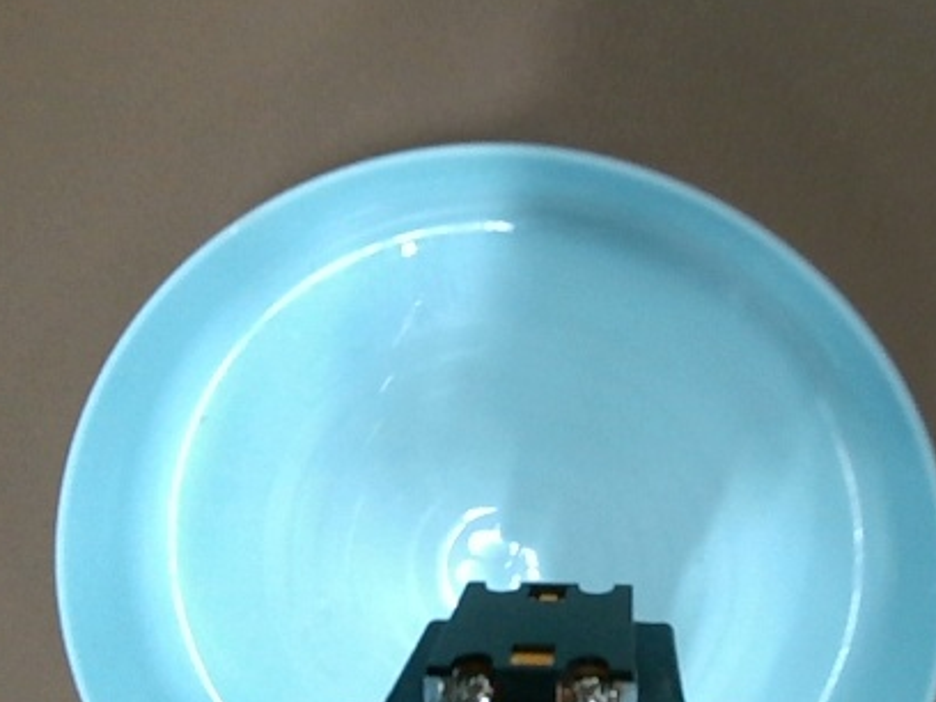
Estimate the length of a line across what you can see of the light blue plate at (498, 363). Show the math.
Actual size ≈ 17.7 cm
Edge pixels: (72, 454), (932, 457)
Size in the image = √((932 − 72)² + (457 − 454)²) = 860 px
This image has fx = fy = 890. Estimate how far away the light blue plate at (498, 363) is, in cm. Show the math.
Distance = focal length × actual size / size in the image = 890 × 17.7 / 860 = 18.3 cm
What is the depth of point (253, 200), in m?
0.19
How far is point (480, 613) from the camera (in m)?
0.14
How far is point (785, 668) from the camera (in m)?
0.20
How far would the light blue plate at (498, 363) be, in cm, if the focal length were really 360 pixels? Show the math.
Distance = focal length × actual size / size in the image = 360 × 17.7 / 860 = 7.4 cm
